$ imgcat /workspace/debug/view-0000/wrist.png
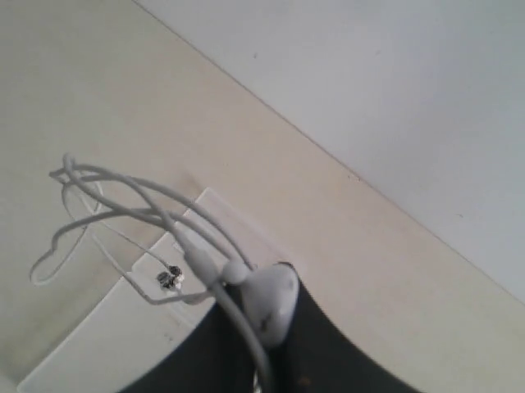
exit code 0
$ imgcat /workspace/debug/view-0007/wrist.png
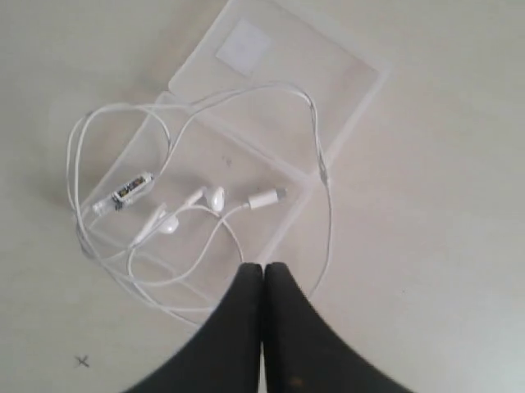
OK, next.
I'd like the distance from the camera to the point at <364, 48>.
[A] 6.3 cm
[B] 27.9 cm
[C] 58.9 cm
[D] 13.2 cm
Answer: B
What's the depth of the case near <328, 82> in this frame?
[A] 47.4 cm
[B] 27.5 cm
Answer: B
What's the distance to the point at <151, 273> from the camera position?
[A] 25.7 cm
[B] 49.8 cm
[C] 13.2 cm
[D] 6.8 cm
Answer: A
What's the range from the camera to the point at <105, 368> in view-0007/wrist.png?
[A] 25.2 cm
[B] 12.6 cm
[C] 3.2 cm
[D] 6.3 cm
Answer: A
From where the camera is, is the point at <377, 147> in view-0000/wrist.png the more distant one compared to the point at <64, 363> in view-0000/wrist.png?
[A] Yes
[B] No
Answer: A
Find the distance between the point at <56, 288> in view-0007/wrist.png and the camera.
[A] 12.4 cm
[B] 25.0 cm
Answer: B
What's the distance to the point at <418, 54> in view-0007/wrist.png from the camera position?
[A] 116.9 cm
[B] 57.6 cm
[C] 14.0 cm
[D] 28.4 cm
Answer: D
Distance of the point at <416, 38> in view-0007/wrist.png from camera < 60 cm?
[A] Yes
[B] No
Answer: A
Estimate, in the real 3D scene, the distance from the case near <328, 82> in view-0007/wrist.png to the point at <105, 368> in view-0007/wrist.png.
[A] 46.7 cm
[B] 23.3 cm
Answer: B
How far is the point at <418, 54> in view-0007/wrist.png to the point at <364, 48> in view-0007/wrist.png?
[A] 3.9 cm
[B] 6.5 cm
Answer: A
